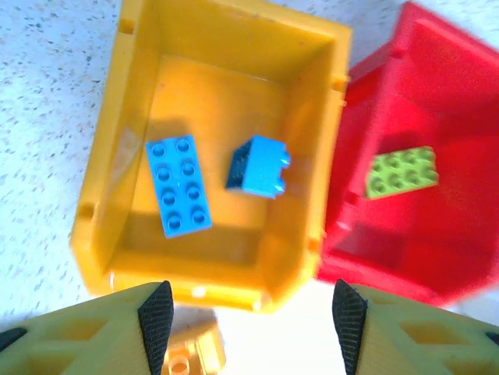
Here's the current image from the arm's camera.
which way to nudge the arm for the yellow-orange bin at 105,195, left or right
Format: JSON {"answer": "left"}
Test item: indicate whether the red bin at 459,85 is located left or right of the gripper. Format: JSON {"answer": "right"}
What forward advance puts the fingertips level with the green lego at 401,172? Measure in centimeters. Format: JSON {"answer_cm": 15.2}
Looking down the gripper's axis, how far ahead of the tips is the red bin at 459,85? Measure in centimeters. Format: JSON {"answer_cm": 16.5}
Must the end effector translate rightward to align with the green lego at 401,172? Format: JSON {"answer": true}
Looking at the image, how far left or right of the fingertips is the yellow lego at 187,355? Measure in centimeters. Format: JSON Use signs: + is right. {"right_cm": -4.4}
